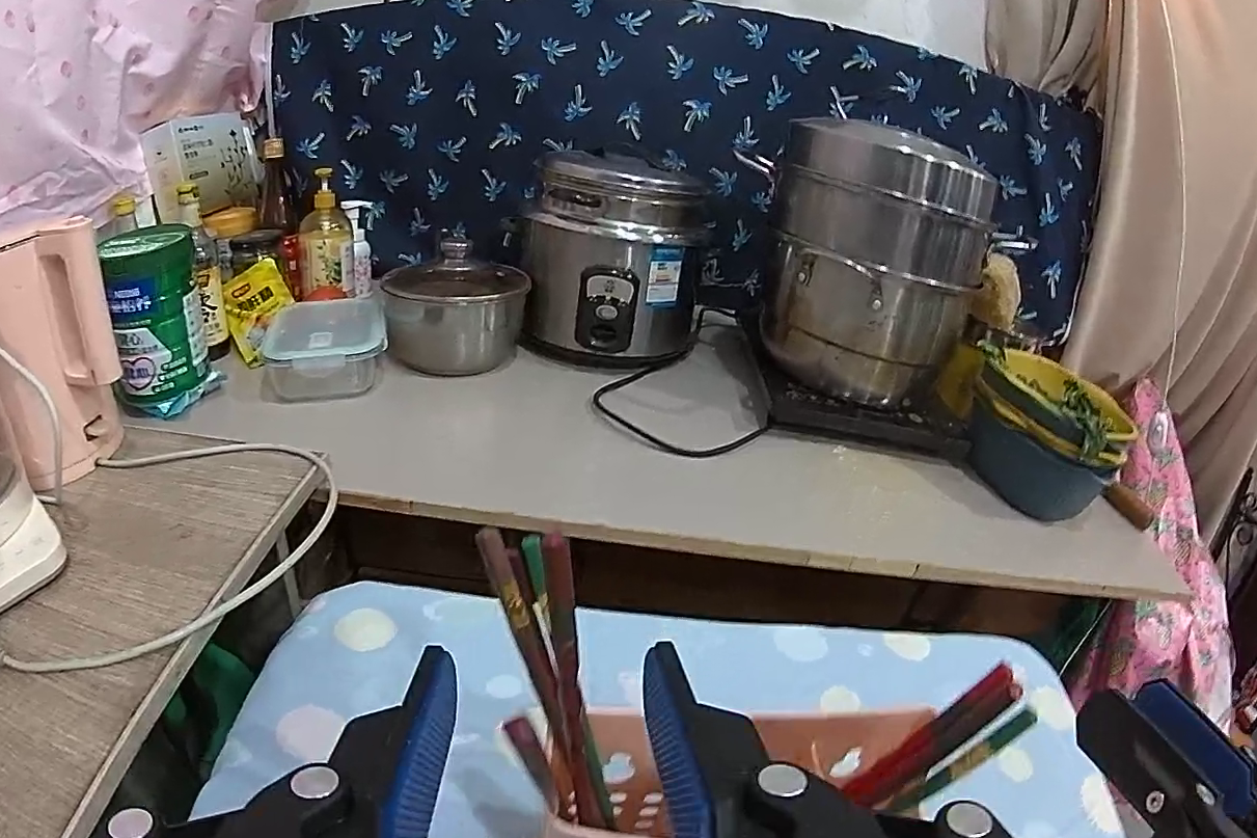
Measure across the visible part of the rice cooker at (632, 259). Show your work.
Physical size ~ 22.7 cm
Endpoints: (522, 255), (701, 263)
Apparent size = sqrt((701 - 522)**2 + (263 - 255)**2) = 179 px
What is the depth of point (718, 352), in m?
0.91
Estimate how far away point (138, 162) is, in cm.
70.0
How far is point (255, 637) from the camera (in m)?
0.64
